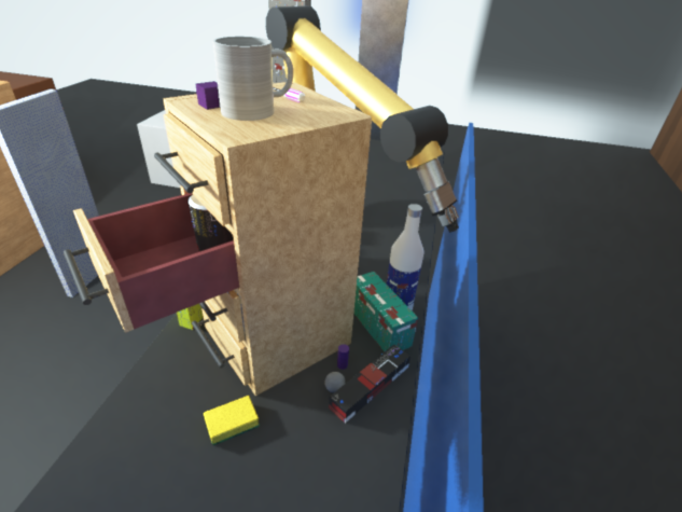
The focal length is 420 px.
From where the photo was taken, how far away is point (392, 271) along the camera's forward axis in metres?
1.000

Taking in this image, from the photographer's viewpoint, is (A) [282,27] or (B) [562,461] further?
(B) [562,461]

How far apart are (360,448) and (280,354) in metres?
0.234

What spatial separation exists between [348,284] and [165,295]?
364 millimetres

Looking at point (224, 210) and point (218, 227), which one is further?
point (218, 227)

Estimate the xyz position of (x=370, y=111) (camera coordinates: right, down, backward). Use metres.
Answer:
(0.070, -0.344, -1.006)

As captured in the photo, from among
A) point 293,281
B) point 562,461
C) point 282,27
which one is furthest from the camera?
point 562,461

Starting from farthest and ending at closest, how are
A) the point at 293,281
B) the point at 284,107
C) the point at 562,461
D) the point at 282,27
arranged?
the point at 562,461, the point at 282,27, the point at 293,281, the point at 284,107

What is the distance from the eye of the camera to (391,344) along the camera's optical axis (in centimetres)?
94.4

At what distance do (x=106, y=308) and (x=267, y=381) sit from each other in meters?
1.852

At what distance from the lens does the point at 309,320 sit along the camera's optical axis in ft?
2.788

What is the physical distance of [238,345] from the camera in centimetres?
80.7

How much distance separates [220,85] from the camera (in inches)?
24.57

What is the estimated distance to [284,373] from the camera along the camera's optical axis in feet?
2.919

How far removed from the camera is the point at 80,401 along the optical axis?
6.083ft

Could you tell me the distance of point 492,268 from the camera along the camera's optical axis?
9.167ft

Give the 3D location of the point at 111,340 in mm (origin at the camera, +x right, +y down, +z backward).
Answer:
(-1170, 430, -2143)

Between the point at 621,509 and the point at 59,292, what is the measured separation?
289.2cm

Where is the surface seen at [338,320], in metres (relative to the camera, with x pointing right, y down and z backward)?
(-0.004, 0.141, -0.914)

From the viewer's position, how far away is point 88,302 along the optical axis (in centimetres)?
59.5

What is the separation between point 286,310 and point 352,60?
65.9cm

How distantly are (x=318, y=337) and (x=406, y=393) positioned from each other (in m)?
0.220
